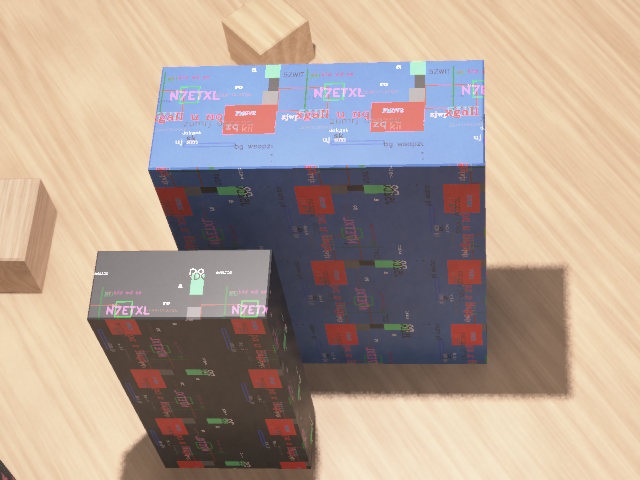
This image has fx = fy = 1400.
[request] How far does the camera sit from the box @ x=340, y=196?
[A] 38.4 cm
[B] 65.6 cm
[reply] B
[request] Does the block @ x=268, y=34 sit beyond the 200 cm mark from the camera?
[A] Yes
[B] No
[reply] B
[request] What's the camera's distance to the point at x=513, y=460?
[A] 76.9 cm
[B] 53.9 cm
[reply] A
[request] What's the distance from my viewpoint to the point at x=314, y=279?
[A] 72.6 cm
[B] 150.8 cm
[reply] A
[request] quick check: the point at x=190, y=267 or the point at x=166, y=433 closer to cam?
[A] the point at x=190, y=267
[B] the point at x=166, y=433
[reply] A
